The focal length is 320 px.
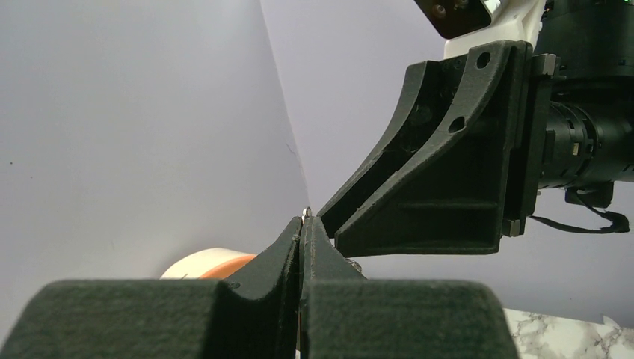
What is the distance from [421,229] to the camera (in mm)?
161

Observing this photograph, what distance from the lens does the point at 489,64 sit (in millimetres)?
148

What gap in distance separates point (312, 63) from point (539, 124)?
768 millimetres

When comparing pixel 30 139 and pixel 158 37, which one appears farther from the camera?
pixel 158 37

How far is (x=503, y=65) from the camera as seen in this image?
14.4 centimetres

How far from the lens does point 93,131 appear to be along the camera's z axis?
22.76 inches

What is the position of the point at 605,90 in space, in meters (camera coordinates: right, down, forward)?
(0.176, -0.057, 0.197)

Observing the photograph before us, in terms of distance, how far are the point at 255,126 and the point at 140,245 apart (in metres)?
0.399

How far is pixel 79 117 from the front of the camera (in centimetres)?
56.4

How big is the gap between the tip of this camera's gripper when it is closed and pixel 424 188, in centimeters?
6.0

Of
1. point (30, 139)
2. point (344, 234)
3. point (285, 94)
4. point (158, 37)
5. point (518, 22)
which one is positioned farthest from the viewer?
point (285, 94)

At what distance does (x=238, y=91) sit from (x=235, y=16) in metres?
0.197

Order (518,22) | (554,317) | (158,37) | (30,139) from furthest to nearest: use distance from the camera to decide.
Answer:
(158,37) > (554,317) > (30,139) > (518,22)

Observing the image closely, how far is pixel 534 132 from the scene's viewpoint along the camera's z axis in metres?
0.155

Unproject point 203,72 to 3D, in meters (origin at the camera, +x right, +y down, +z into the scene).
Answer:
(-0.270, -0.258, 0.750)

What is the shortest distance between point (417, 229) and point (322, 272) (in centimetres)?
9.1

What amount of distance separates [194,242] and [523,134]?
684mm

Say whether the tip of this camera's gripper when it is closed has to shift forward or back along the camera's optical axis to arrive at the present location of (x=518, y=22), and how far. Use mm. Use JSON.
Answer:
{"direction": "forward", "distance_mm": 33}

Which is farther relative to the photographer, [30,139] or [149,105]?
[149,105]

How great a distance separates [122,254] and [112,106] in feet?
0.914

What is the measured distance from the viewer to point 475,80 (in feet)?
0.499

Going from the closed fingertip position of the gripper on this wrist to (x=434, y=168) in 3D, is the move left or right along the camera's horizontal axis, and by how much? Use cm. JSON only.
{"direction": "right", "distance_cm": 6.3}

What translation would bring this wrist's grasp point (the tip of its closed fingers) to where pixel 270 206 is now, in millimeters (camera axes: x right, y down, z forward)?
(-127, 44, 727)

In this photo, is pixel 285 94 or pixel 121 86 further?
pixel 285 94

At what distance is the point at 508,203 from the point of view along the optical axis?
0.168 metres

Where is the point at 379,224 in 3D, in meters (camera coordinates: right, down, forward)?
(0.028, 0.020, 0.155)

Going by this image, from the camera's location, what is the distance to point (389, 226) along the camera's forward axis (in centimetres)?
15.6
